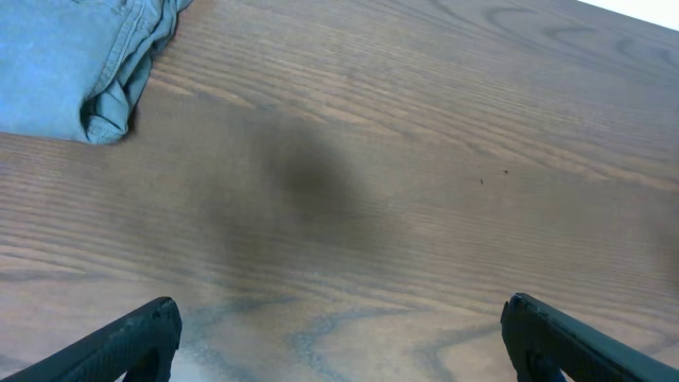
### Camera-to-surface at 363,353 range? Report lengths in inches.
About 11.3 in

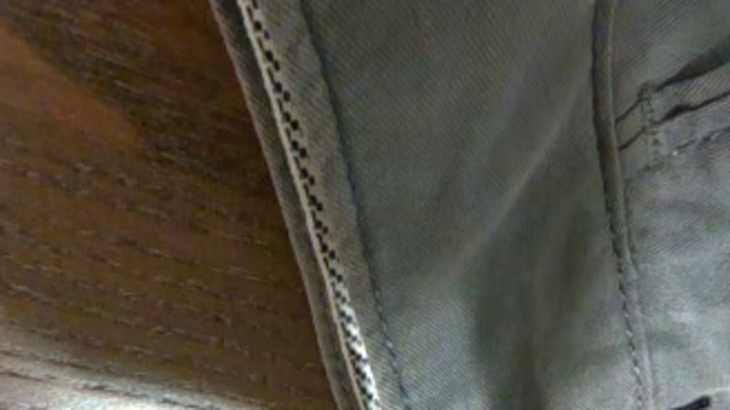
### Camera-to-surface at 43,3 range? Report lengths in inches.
About 3.1 in

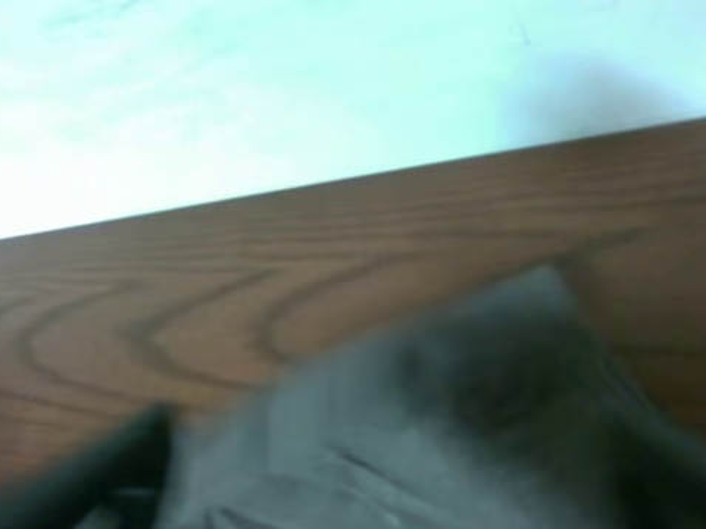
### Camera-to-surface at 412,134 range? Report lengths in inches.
About 10.3 in

